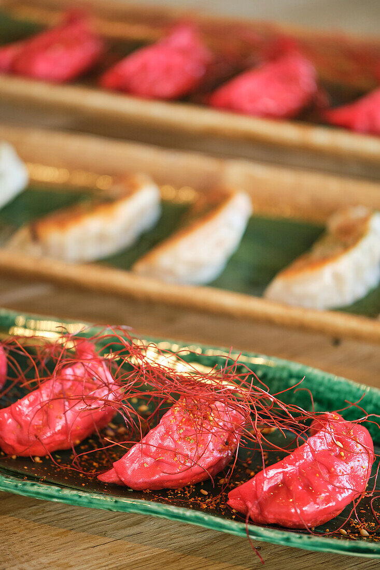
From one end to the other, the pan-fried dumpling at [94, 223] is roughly 9.9 centimeters.
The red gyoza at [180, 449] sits 38.9 centimeters from the camera.
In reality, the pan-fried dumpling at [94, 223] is 3.5 centimeters wide.
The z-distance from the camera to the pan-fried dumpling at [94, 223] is 56.9 centimeters.
